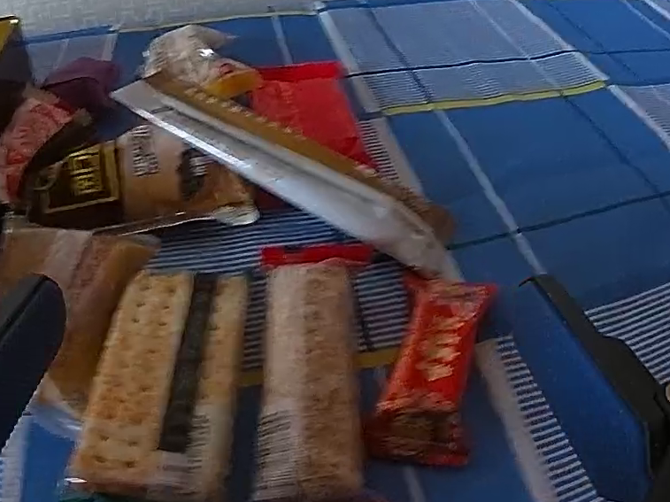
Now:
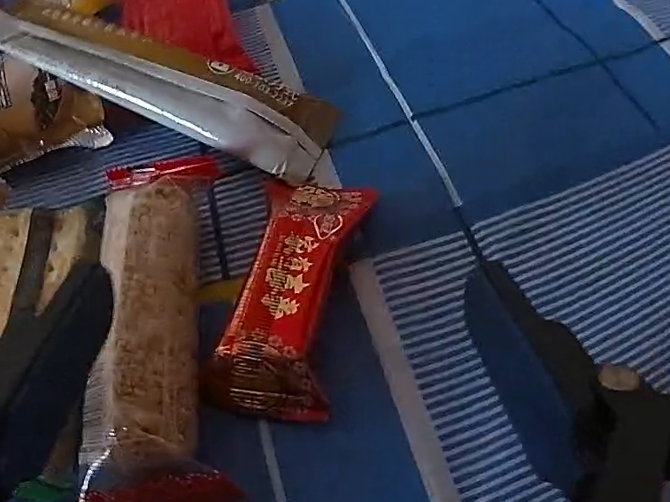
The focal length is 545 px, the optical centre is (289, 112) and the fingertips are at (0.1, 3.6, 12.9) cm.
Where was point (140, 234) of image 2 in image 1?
[316, 304]
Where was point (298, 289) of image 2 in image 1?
[449, 358]
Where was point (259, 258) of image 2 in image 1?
[413, 332]
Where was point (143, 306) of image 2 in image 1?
[326, 364]
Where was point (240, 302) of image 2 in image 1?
[396, 366]
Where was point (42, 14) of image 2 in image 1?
[184, 93]
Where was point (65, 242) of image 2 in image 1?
[227, 305]
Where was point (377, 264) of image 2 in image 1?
[499, 344]
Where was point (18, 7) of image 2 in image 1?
[158, 81]
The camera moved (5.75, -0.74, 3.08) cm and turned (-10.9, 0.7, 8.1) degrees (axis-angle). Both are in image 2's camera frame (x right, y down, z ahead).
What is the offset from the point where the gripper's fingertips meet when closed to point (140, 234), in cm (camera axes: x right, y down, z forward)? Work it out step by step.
Same point in image 1: (316, 304)
Lens distortion: small
Without the rotation = (316, 304) rotated by (10.9, -0.7, -8.1) degrees = (327, 189)
Shift in x = 327 - 140 = 187 px
Pixels from centre = 327 - 289 = 38 px
Depth = (focal length * move right - pixels from centre * move ahead) / shift = (545 * 5.75 - 38 * 3.08) / 187 = (3133.75 - 117.04) / 187 = 3016.71 / 187 = 16.1 cm
Right of the camera ~ -4.6 cm
Down from the camera ~ 3.8 cm
From the fingertips = (right, down, depth) - fingertips = (-4.6, 3.8, 16.1) - (0.1, 3.6, 12.9) = (-4.7, 0.2, 3.2) cm
Between the fingers? no
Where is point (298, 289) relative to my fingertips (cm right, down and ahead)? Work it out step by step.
Same point in image 1: (449, 358)
Lens distortion: too large to triangulate
Depth ~ 14.5 cm
Right of the camera ~ 0.3 cm
Down from the camera ~ 4.9 cm
From the fingertips = (right, down, depth) - fingertips = (0.3, 4.9, 14.5) - (0.1, 3.6, 12.9) = (0.2, 1.3, 1.6) cm
Between the fingers? maybe
